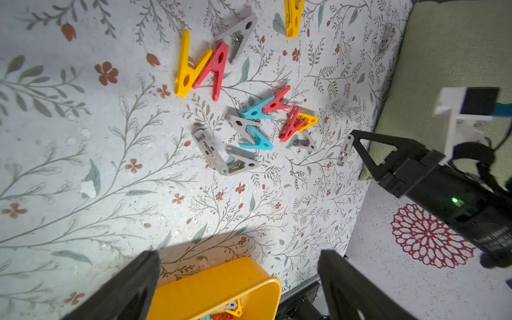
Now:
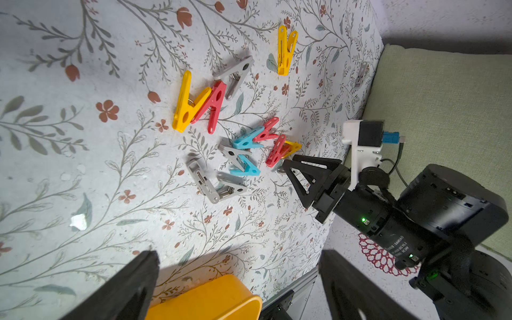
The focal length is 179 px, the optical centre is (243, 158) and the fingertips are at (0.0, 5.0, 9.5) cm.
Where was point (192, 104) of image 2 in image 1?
[192, 66]
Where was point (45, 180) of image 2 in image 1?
[52, 144]
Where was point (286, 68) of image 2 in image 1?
[295, 28]
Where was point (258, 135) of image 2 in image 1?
[267, 104]
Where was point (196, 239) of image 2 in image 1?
[208, 216]
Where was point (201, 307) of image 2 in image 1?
[216, 285]
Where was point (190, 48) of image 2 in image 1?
[187, 7]
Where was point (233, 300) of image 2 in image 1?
[250, 280]
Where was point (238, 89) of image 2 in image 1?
[241, 52]
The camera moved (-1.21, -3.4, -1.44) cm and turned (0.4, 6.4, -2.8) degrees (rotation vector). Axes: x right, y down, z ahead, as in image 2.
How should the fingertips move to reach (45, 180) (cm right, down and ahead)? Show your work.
Same point in image 1: (52, 144)
Lens distortion: small
With the camera's turn undone = (52, 144) rotated by (-0.4, -6.4, 2.8) degrees = (4, 132)
Shift in y = 132 - 180 = -48 px
Pixels from centre = 132 - 158 = -26 px
Depth = (focal length * move down - pixels from centre * move ahead) / shift = (179 * (-3.4) - (-26) * (-1.44)) / (-48) = (-608.6 - 37.44) / (-48) = -646.04 / (-48) = 13.5 cm
Right of the camera = (x - centre x) * depth / focal length = (45 - 243) * 13.5 / 179 = -14.9 cm
Down from the camera = (y - centre y) * depth / focal length = (180 - 158) * 13.5 / 179 = 1.7 cm
From the fingertips = (right, down, depth) - fingertips = (-14.9, 1.7, 13.5) - (0.0, 5.0, 9.5) = (-14.9, -3.3, 4.0) cm
Between the fingers? no
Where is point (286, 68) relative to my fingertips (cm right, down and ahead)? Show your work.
Same point in image 1: (295, 28)
Lens distortion: small
With the camera's turn undone = (295, 28) rotated by (-0.4, -6.4, 2.8) degrees = (280, 36)
Shift in y = 36 - 68 = -32 px
Pixels from centre = 36 - 158 = -122 px
Depth = (focal length * move down - pixels from centre * move ahead) / shift = (179 * (-3.4) - (-122) * (-1.44)) / (-32) = (-608.6 - 175.68) / (-32) = -784.28 / (-32) = 24.5 cm
Right of the camera ~ 5.9 cm
Down from the camera ~ -11.6 cm
From the fingertips = (right, down, depth) - fingertips = (5.9, -11.6, 24.5) - (0.0, 5.0, 9.5) = (5.9, -16.6, 15.0) cm
Between the fingers? no
